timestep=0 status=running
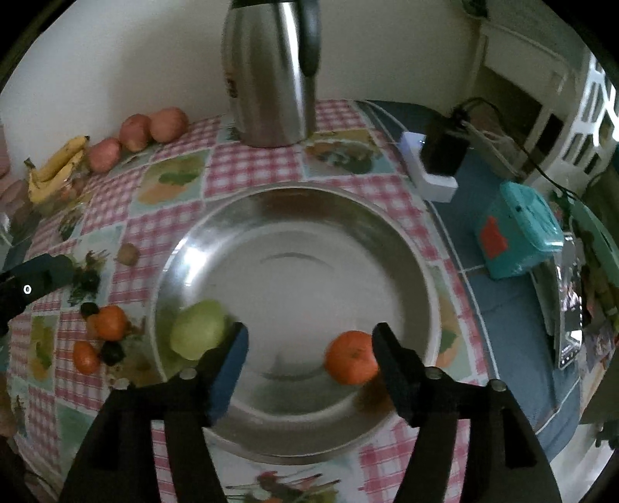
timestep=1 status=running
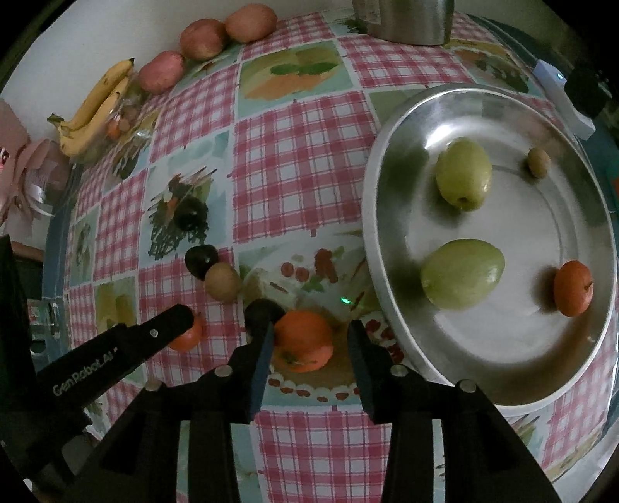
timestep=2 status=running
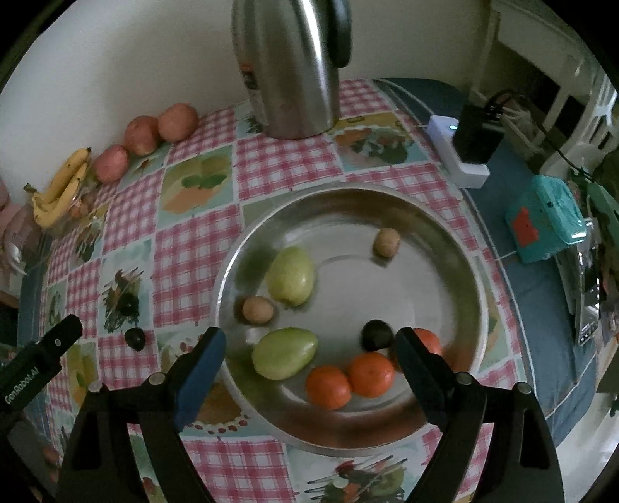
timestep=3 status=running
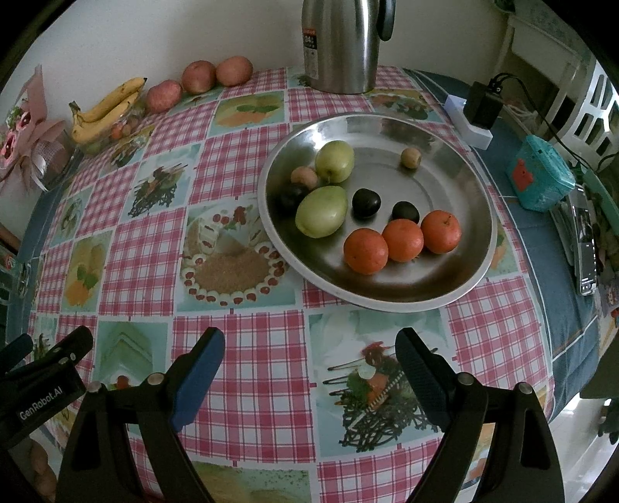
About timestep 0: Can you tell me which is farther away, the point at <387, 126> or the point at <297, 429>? The point at <387, 126> is deeper.
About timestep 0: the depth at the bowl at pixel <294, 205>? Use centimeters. Roughly 22.5 cm from the viewpoint.
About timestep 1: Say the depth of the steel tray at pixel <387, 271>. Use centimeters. Depth: 11.3 cm.
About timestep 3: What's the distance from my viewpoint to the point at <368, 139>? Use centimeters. It's 25.1 cm away.
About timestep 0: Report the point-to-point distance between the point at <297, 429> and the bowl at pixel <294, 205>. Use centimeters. approx 19.5 cm
